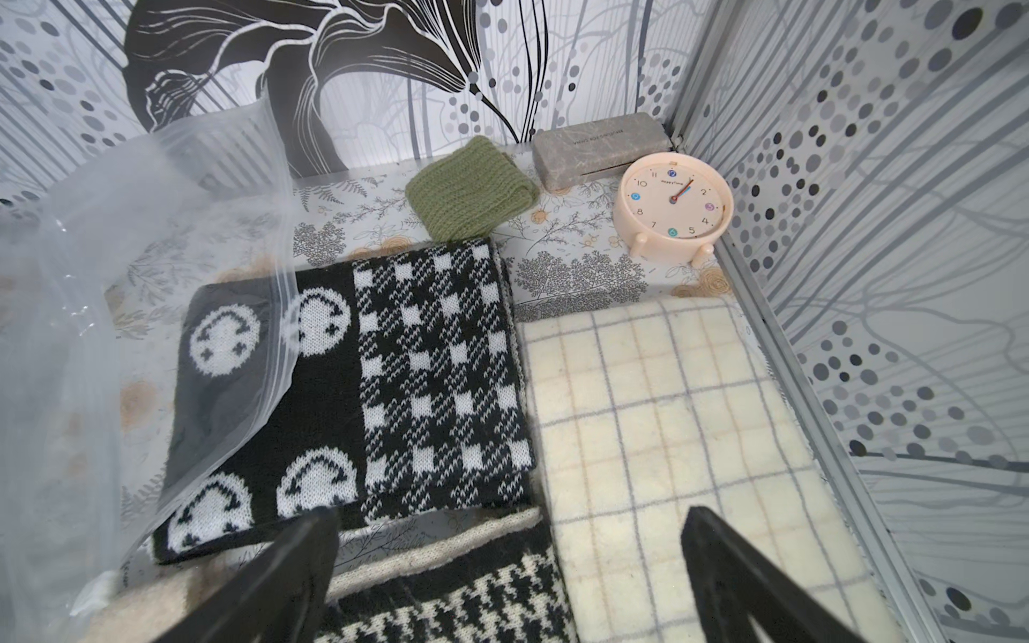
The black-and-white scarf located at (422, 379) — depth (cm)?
31.7 cm

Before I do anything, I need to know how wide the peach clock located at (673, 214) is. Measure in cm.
12.5 cm

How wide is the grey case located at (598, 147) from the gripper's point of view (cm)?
7.0 cm

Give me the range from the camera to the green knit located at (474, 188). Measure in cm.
39.9 cm

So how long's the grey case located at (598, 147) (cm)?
16.8 cm

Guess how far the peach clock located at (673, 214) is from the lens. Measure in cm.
40.0 cm

